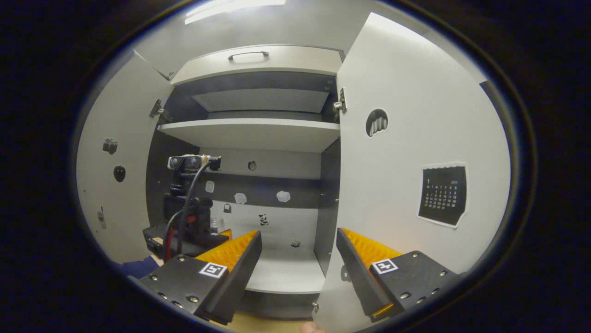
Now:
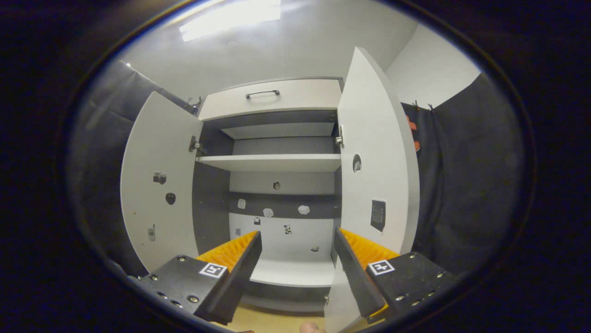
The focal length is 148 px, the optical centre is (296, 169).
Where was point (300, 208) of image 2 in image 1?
[279, 194]
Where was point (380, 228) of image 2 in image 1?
[450, 218]
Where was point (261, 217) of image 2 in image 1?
[232, 203]
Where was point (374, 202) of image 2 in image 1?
[429, 173]
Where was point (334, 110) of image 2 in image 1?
[332, 75]
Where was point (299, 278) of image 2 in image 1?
[279, 282]
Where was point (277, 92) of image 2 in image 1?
[265, 53]
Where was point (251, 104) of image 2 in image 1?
[233, 65]
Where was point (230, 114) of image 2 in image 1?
[206, 74]
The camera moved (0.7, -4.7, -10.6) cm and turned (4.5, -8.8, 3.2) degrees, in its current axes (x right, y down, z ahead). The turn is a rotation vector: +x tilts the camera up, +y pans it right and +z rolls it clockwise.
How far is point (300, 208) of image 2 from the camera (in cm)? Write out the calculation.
Same point in image 1: (279, 194)
Lens distortion: small
With the camera's turn undone = (279, 194) rotated by (-4.5, 8.8, -3.2) degrees = (303, 206)
Disparity in x = 303 − 300 = 3 px, too small to triangulate
Depth ≈ 64.8 cm
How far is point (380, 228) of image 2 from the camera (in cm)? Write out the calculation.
Same point in image 1: (450, 218)
Lens distortion: too large to triangulate
Depth ≈ 14.1 cm
